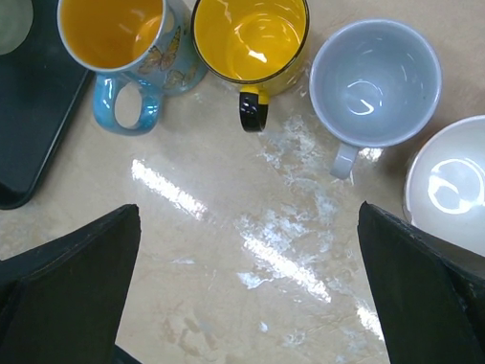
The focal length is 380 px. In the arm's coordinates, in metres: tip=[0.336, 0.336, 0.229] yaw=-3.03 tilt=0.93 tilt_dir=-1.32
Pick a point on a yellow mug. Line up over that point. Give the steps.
Yellow mug: at (251, 14)
Where the gripper would land: (289, 195)
Offset right in the picture ~ -0.033 m
Offset up in the picture ~ 0.165 m
Picture right, in the arm's axes = (cos(yaw), sin(yaw)) = (cos(-3.03), sin(-3.03)) = (-0.994, -0.111)
Picture up, in the arm's axes = (-sin(yaw), cos(yaw)) = (0.111, -0.994)
Move = offset right * picture right + offset up * picture up = -0.033 * (-0.994, -0.111) + 0.165 * (0.111, -0.994) = (0.051, -0.160) m
Target = tip + move = (0.336, 0.336) + (0.051, -0.160) = (0.387, 0.176) m
Distance to move = sqrt(0.051**2 + (-0.160)**2) = 0.168 m
Lined up to begin with (within 0.02 m)? 0.168 >= 0.02, so no
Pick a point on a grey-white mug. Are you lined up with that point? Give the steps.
Grey-white mug: at (376, 70)
Where the gripper would land: (289, 195)
Offset right in the picture ~ 0.073 m
Offset up in the picture ~ 0.102 m
Picture right, in the arm's axes = (cos(yaw), sin(yaw)) = (cos(-3.03), sin(-3.03)) = (-0.994, -0.111)
Picture up, in the arm's axes = (-sin(yaw), cos(yaw)) = (0.111, -0.994)
Move = offset right * picture right + offset up * picture up = 0.073 * (-0.994, -0.111) + 0.102 * (0.111, -0.994) = (-0.061, -0.109) m
Target = tip + move = (0.336, 0.336) + (-0.061, -0.109) = (0.275, 0.227) m
Distance to move = sqrt((-0.061)**2 + (-0.109)**2) = 0.125 m
Lined up (within 0.02 m)? 0.125 >= 0.02, so no
